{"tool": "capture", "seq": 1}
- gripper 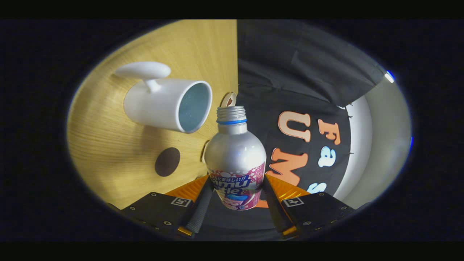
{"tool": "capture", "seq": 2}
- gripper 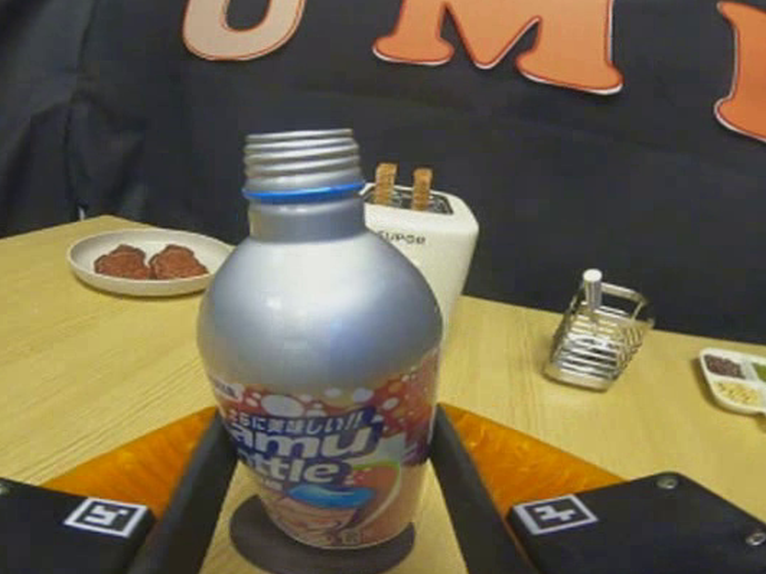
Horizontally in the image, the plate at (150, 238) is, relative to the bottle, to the left.
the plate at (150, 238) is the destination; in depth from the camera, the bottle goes farther
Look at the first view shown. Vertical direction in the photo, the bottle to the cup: up.
